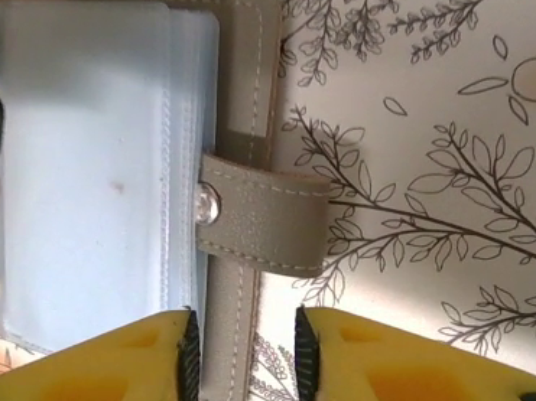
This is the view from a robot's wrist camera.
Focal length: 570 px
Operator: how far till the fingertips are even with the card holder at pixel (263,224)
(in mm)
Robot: ~28 mm
